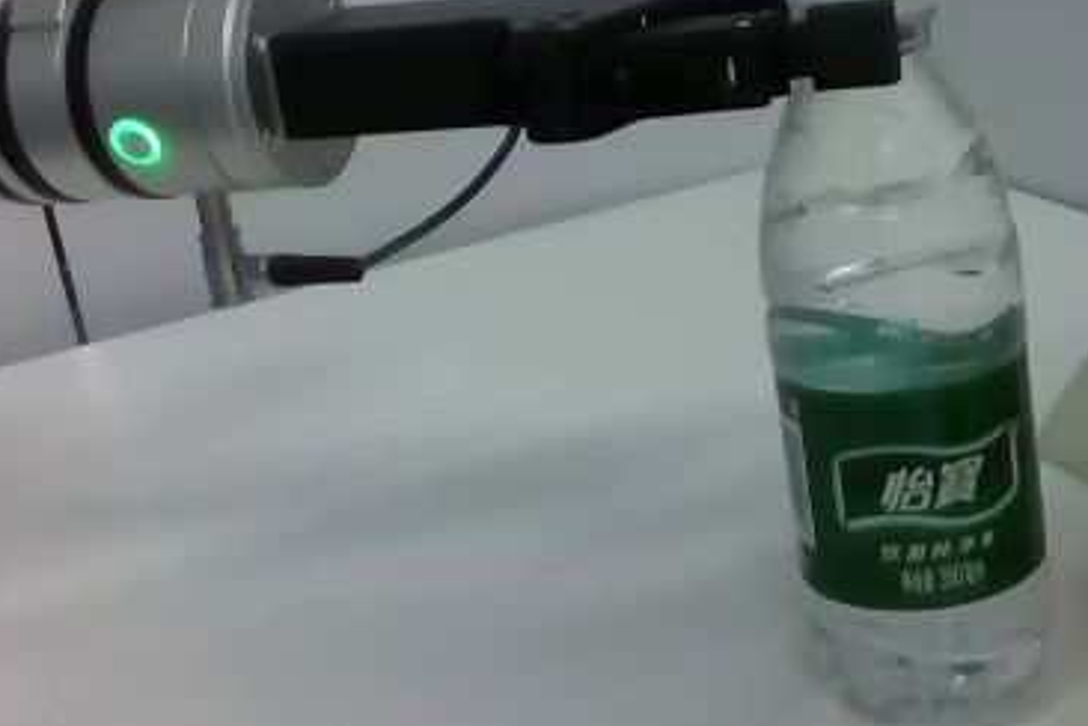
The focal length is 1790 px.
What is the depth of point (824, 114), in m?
0.390
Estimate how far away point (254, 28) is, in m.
0.418
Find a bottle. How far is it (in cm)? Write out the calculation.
Position in the image: (893, 248)
Opposite edges: (771, 341), (1023, 317)
Apparent size = √((1023 − 771)² + (341 − 317)²) = 253 px
Physical size ≈ 5.6 cm
Depth = focal length × physical size ÷ apparent size = 1790 × 5.6 ÷ 253 = 39.6 cm
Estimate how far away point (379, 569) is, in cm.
55.4
